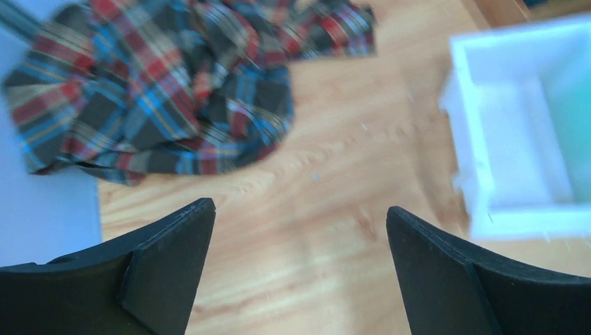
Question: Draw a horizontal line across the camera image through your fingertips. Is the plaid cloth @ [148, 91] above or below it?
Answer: above

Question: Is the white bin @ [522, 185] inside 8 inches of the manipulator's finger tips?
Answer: no

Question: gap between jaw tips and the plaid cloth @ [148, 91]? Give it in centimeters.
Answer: 30.1 centimeters

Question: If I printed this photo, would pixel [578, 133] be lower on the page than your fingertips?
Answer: no

